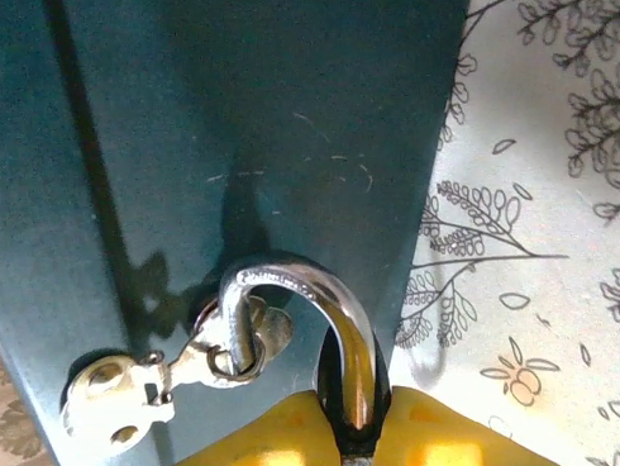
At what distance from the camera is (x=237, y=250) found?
0.080m

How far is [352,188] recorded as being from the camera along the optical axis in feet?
0.282

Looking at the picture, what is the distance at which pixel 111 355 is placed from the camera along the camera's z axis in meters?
0.080

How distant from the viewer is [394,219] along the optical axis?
9.7 cm

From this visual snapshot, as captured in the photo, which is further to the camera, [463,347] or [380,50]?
[463,347]

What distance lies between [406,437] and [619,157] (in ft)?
0.162

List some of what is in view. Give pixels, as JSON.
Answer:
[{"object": "pale latch fitting", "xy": [111, 393]}]

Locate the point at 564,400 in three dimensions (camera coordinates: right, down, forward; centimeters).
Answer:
(4.4, 2.9, 8.1)

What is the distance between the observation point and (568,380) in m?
0.079

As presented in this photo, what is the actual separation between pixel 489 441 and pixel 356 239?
4.2cm

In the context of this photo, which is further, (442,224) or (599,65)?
(442,224)

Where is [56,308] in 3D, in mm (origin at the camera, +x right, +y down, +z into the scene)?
(-35, 10, 70)

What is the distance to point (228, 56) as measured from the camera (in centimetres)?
6.3

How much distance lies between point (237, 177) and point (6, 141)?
28 millimetres

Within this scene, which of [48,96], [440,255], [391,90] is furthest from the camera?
[440,255]

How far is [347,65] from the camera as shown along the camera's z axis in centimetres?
7.2

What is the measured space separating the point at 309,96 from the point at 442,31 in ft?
0.082

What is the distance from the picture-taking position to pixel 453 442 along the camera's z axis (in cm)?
7.0
